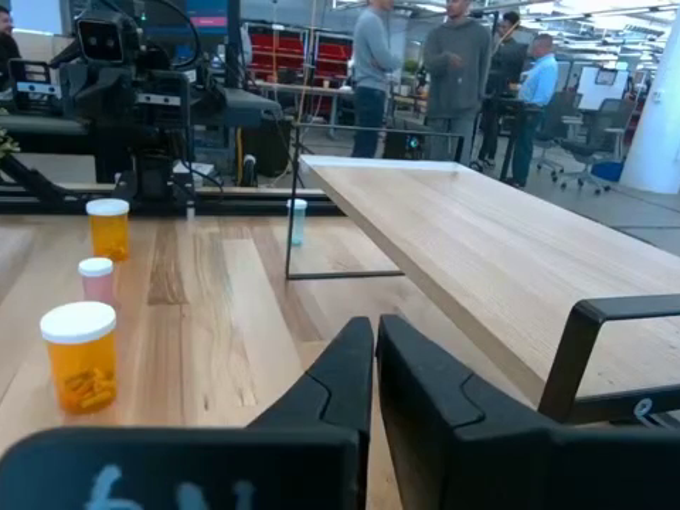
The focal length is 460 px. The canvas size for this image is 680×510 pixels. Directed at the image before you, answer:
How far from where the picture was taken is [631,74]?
158.49 inches

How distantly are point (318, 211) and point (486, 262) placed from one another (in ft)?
1.836

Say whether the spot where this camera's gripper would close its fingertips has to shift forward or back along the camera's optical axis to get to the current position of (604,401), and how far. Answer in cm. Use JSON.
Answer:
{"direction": "forward", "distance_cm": 4.7}

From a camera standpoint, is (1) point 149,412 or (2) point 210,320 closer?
(1) point 149,412

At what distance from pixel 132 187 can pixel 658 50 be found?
15.503 feet

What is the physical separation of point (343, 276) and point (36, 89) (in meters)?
0.419

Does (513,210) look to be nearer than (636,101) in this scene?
Yes

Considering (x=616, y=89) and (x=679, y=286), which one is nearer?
(x=679, y=286)

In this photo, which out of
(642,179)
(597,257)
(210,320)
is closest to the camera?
(597,257)

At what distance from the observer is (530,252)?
0.918 ft

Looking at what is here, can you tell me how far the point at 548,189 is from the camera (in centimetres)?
405.5

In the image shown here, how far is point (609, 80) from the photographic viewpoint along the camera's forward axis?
4056 millimetres

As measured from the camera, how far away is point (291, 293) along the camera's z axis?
516 millimetres

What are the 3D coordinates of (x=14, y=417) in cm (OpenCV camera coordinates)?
(-22.1, 11.0, 30.1)

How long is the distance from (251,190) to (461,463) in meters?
0.822

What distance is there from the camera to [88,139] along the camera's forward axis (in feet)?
3.325

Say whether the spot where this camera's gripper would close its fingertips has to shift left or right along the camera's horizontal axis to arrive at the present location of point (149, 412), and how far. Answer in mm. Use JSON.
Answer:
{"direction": "left", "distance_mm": 143}

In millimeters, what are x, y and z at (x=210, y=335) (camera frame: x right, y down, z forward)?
(-121, 74, 422)

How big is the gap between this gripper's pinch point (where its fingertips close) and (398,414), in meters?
0.028

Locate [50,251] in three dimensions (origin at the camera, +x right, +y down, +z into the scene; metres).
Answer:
(-0.354, -0.004, 0.547)

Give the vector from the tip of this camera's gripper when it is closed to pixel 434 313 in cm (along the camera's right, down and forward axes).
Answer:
(9.6, 4.6, 40.1)

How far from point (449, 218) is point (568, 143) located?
450.4cm

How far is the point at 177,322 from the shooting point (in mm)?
434

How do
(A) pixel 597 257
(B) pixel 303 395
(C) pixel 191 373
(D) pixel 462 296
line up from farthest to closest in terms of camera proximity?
(C) pixel 191 373
(A) pixel 597 257
(D) pixel 462 296
(B) pixel 303 395

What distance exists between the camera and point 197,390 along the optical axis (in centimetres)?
35.0

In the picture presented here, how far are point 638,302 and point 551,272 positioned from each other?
106mm

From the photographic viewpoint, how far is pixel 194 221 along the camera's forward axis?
701 millimetres
